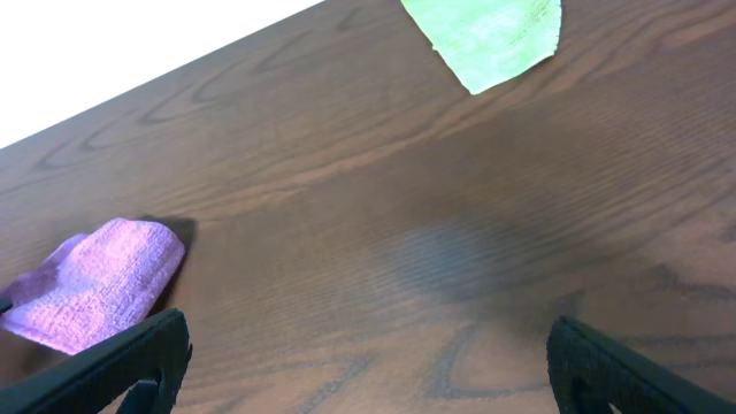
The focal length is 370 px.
Question: please estimate depth for the purple cloth at (x=99, y=282)
Tell me briefly.
Answer: Approximately 36.3 cm.

Question: How far does the spot at pixel (x=374, y=362) lie from the point of view of this shot? Tell me briefly.
Answer: About 28.5 cm.

Question: Tell me the distance from the viewpoint to the spot at pixel (x=644, y=359). Tell me briefly.
Answer: 7.1 cm or so.

Question: Nearer to camera: the spot at pixel (x=531, y=162), or the spot at pixel (x=654, y=276)? Tell me briefly.
Answer: Going with the spot at pixel (x=654, y=276).

